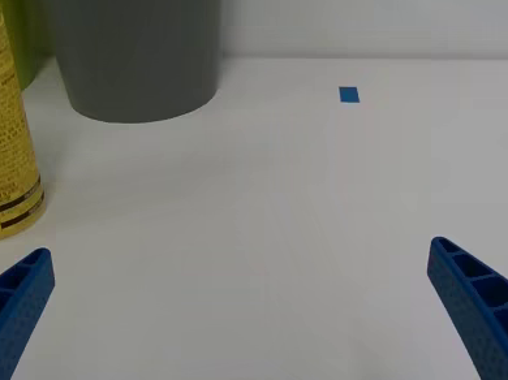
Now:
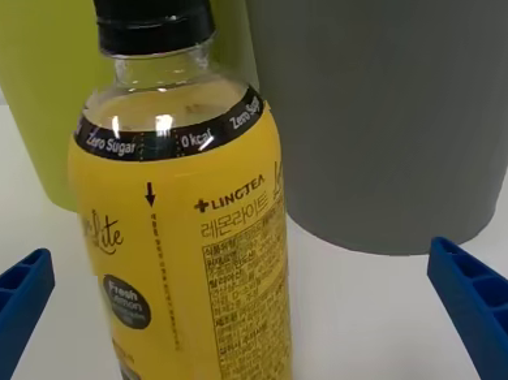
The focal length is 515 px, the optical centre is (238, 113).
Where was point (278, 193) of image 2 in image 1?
out of view
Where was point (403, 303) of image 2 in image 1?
[133, 144]
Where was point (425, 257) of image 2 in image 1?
[157, 122]
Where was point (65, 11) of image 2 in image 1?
out of view
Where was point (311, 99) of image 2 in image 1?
[67, 14]
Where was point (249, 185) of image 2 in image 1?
out of view
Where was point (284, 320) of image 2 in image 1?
[13, 106]
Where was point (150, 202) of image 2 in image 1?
out of view
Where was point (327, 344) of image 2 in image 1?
[78, 165]
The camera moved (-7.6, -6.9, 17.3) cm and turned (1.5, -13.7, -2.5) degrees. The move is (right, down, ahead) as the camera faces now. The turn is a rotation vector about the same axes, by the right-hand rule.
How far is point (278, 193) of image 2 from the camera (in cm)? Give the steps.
In image 1: out of view, so can't triangulate
Depth by eye ≈ 15.0 cm
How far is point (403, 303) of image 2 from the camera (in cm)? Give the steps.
In image 1: (133, 144)
Lens distortion: small
With the camera's turn undone = (133, 144) rotated by (-1.5, 13.7, 2.5) degrees = (256, 155)
Shift in y = 155 − 303 = -148 px
Pixels from centre = 155 − 113 = 42 px
Depth = (focal length × move down − pixels from centre × move ahead) / shift = (515 × (-6.9) − 42 × 17.3) / (-148) = (-3553.5 − 726.6) / (-148) = -4280.1 / (-148) = 28.9 cm
